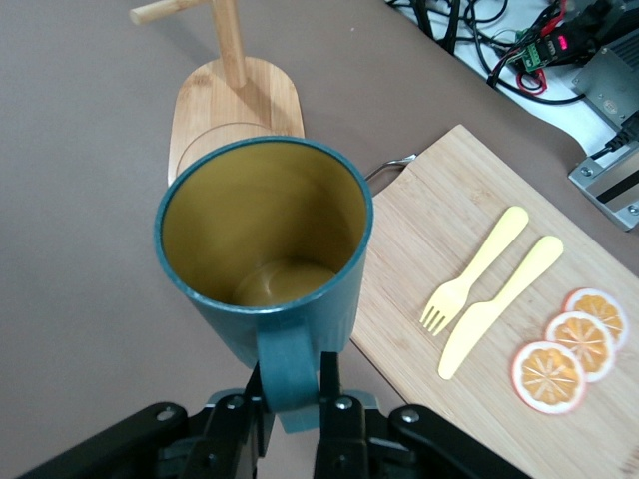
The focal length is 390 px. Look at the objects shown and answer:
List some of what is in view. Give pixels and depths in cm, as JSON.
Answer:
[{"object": "cup", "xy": [265, 249], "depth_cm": 21.3}]

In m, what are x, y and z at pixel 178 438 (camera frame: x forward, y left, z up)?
(0.108, 0.041, -0.055)

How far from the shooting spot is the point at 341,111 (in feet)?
1.407

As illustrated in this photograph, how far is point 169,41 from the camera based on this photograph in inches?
17.80

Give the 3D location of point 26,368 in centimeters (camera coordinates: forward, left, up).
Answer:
(31.5, 24.3, -10.3)

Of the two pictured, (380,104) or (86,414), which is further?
(380,104)

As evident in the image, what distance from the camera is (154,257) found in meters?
0.355

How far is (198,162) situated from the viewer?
154 mm

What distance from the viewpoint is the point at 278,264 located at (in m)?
0.224

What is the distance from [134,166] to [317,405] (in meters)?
0.349

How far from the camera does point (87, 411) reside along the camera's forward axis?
0.306 metres

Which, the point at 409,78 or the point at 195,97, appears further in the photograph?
the point at 409,78

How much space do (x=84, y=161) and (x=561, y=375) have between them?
485 millimetres

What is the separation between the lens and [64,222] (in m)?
0.363

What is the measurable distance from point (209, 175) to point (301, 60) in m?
0.348

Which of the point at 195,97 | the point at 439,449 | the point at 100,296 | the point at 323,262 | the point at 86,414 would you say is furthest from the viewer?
the point at 195,97

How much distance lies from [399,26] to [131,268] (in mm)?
422

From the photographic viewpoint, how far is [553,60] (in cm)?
46.1
